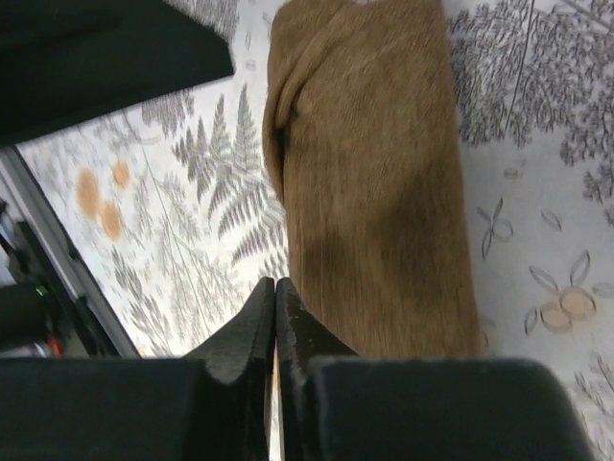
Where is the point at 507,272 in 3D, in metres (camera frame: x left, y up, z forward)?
(-0.069, -0.015, 0.148)

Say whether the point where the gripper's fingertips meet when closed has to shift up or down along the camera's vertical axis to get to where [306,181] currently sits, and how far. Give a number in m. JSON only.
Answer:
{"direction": "up", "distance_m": 0.039}

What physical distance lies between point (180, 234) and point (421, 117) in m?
0.174

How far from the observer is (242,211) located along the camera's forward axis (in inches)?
8.69

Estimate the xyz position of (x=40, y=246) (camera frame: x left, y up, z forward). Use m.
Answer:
(0.265, -0.016, 0.392)

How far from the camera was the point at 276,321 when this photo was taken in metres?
0.104

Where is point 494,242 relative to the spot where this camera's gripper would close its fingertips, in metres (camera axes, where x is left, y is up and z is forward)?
(-0.077, 0.016, 0.001)

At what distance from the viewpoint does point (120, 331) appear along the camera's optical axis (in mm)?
319

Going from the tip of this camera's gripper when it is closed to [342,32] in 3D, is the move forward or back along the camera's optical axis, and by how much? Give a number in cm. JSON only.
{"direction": "back", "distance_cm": 1.8}

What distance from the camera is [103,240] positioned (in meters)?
0.315

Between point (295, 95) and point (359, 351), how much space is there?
9.5 centimetres

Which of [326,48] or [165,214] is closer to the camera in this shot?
[326,48]

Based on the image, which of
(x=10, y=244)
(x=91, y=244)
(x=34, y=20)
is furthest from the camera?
(x=10, y=244)

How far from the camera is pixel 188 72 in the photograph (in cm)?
12.6

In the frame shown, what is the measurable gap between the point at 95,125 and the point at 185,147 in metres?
0.112

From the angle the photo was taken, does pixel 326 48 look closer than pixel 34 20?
No

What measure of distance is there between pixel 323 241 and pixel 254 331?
0.068 m

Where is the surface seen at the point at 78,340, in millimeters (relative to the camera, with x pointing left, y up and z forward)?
(197, -95, 342)

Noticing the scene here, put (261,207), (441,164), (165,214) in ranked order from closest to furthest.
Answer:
1. (441,164)
2. (261,207)
3. (165,214)

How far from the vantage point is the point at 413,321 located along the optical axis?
0.458ft

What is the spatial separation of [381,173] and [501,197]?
4.4 cm

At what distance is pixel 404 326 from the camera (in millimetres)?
141

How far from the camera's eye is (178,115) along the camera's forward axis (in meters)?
0.244

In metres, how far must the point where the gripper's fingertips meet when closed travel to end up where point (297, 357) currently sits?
0.072

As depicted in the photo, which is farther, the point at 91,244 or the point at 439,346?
the point at 91,244

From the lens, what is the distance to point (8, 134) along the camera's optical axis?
0.104 meters
